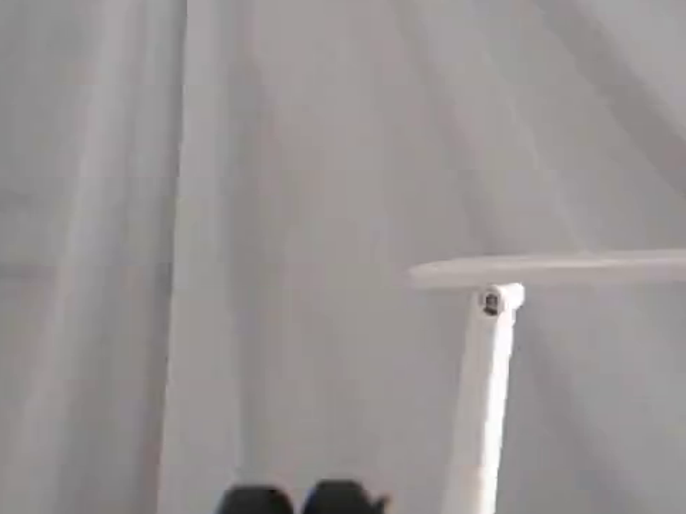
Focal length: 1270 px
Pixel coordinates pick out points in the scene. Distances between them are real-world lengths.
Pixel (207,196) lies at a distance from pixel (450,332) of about 0.4 metres.
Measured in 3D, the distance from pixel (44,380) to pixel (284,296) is 0.3 metres.
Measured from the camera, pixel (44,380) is 1.6 metres away.
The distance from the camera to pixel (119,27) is 1.6 metres.
